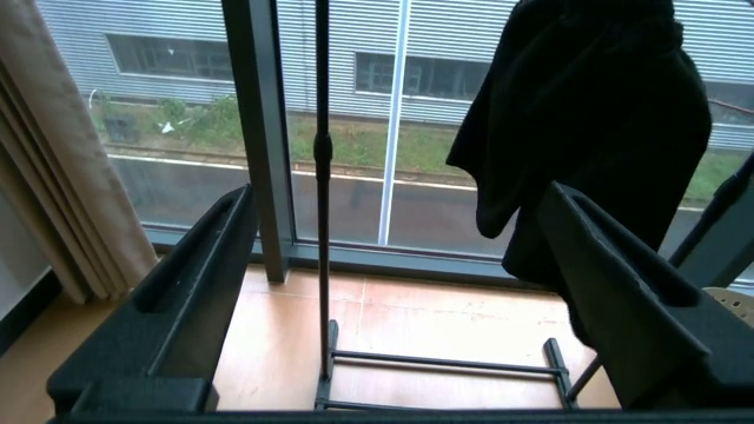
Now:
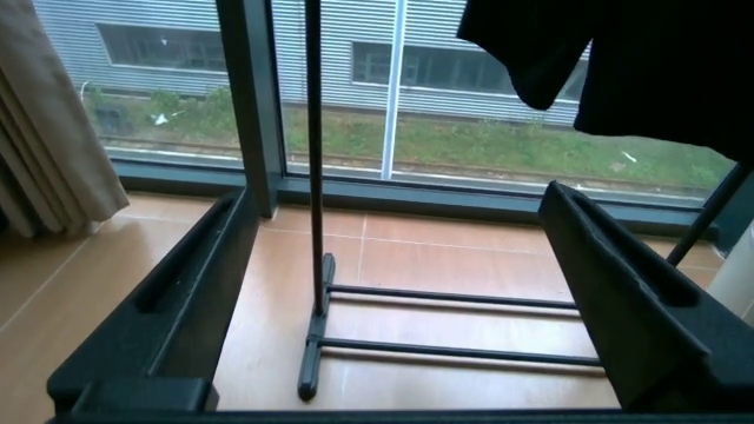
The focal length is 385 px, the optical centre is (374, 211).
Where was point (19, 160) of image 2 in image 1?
[31, 171]
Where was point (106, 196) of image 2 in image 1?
[114, 204]
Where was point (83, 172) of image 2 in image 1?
[91, 182]
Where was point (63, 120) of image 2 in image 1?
[72, 133]
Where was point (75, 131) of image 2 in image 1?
[85, 142]
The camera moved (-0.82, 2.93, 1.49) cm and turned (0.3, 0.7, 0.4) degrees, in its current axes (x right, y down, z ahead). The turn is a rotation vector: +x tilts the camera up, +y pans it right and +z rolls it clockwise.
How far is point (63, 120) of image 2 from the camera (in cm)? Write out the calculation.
Match in image 1: (72, 133)
Lens distortion: small
Corrected for the turn = (72, 133) rotated by (-0.3, -0.7, -0.4) degrees = (64, 136)
Disparity in y = 136 − 120 = 16 px
Pixels from centre = 136 − 211 = -75 px
Depth = (focal length × move down − pixels from centre × move ahead) / disparity = (385 × 2.93 − (-75) × 1.49) / 16 = (1128.05 − (-111.75)) / 16 = 1239.8 / 16 = 77.5 cm
